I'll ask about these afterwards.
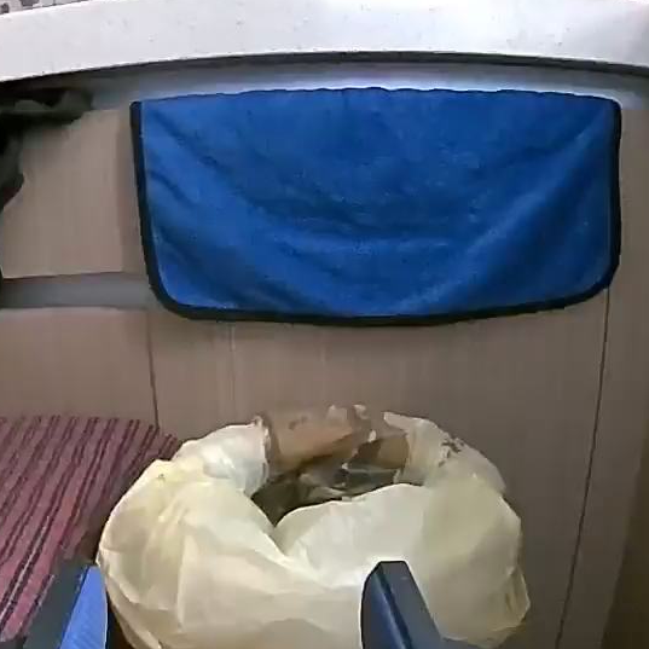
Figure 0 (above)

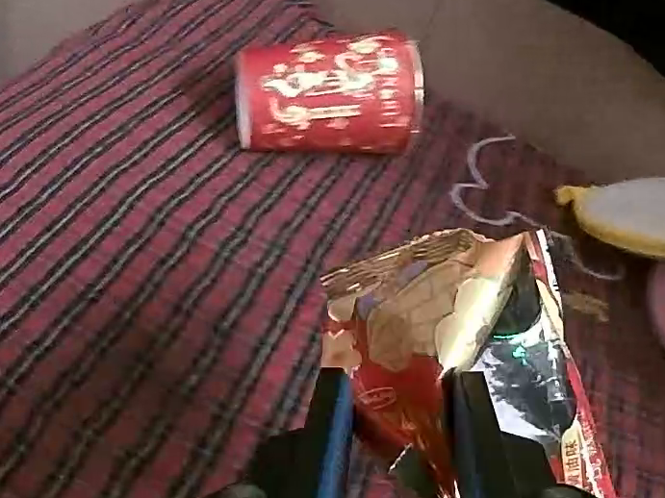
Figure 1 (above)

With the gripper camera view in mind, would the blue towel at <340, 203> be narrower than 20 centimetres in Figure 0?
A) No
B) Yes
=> B)
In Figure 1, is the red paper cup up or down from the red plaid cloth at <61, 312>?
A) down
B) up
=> B)
